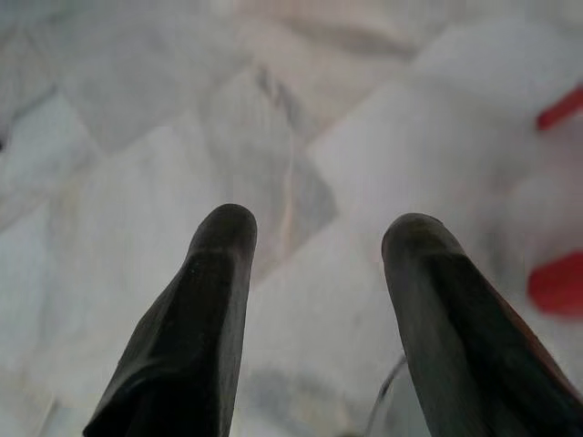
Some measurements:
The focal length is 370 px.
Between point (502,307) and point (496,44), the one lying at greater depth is point (496,44).
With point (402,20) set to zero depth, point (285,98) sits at -101 mm.
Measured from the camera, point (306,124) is 633 mm away.
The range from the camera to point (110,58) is 742 mm.
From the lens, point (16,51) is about 755 mm away.
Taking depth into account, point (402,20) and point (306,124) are 347 mm apart.
